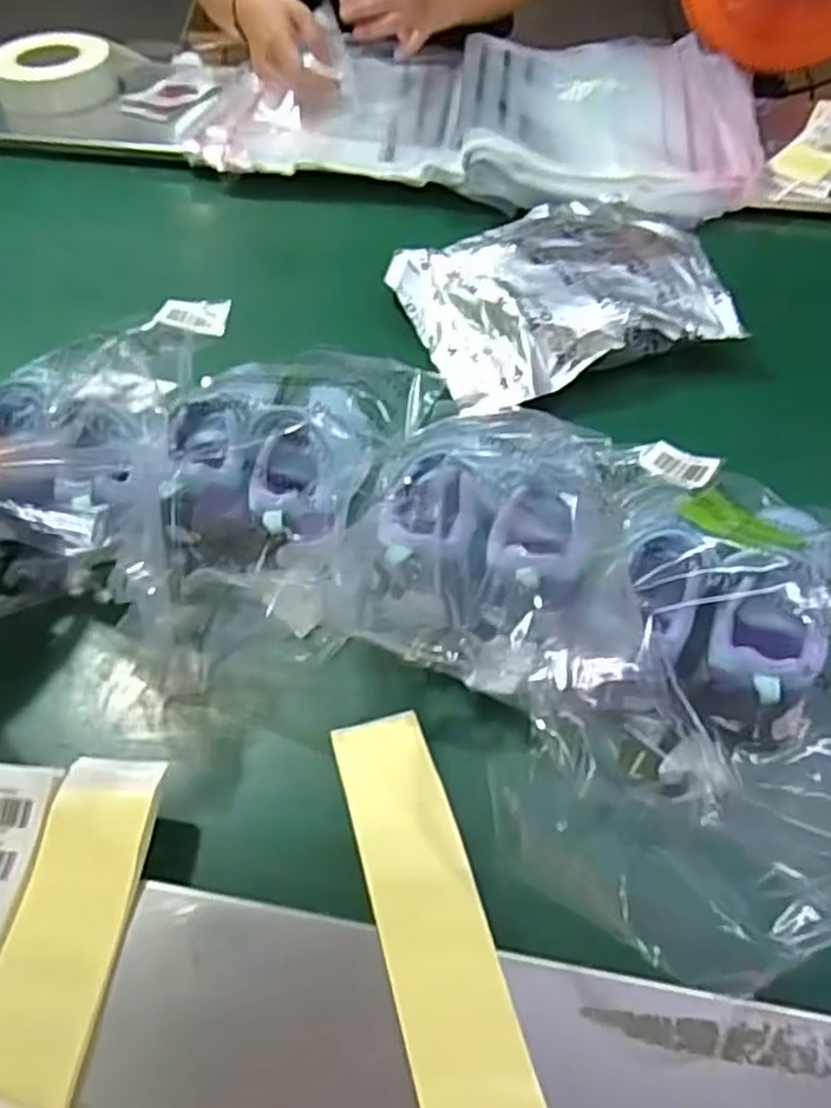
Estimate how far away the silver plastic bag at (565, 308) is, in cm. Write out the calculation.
Endpoints: (419, 340), (706, 253)
Actual span ≈ 26.6 cm
Span in the image = √((706 − 419)² + (340 − 253)²) = 300 px
Focal length ≈ 810 px
Distance from the camera = focal length × actual span ÷ span in the image = 810 × 26.6 ÷ 300 = 71.8 cm
